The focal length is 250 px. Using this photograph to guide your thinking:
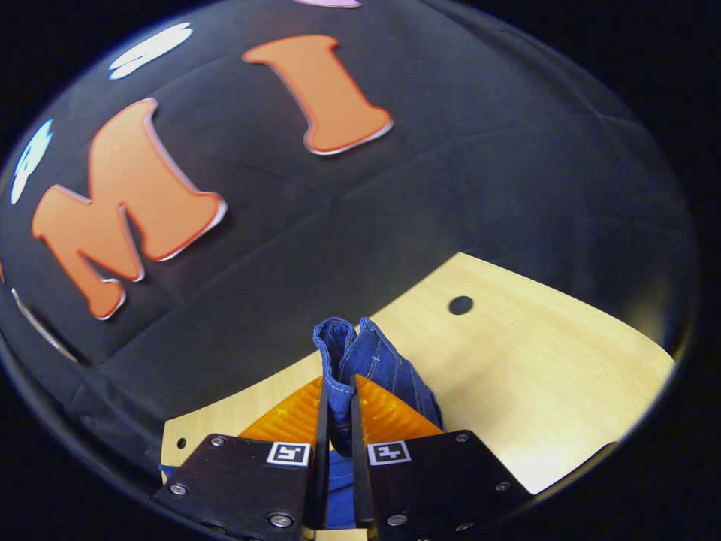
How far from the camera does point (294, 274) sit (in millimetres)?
400

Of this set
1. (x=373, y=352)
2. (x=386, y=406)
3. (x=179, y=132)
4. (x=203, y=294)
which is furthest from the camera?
(x=203, y=294)

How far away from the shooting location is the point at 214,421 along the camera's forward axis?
1.246 ft

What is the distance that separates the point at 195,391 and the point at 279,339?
29.7cm

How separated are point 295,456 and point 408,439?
1.52 inches

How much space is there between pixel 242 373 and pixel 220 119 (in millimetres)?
555

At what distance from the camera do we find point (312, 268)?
41.0cm

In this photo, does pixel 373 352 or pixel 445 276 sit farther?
pixel 445 276

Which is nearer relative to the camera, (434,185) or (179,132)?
(179,132)

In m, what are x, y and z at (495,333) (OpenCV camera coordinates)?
(0.224, 0.114, 0.338)

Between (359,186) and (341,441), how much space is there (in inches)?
14.82

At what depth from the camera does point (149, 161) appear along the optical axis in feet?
0.688

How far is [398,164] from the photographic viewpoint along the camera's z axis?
0.378m

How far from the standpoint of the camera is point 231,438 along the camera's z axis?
5.4 cm

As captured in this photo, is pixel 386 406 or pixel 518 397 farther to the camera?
pixel 518 397

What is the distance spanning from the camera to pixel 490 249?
1.872 feet

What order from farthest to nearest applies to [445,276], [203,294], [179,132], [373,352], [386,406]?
[445,276] → [203,294] → [179,132] → [373,352] → [386,406]

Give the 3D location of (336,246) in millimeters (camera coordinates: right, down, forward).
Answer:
(-41, -46, 408)

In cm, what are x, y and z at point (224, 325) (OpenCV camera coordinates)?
(-25.1, 11.7, 38.5)

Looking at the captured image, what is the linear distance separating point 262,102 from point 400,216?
12.69 inches

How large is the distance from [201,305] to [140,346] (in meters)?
0.219

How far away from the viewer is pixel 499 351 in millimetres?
308

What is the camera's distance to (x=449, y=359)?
1.115 ft
